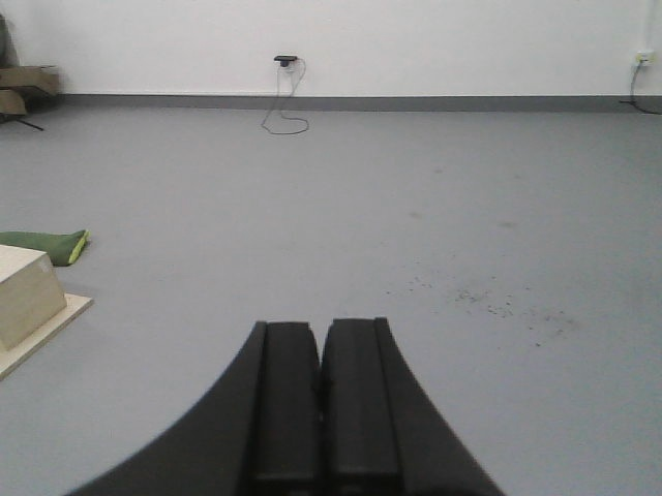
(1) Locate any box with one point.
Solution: (23, 295)
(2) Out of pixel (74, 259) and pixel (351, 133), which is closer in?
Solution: pixel (74, 259)
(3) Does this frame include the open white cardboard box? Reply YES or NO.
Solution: NO
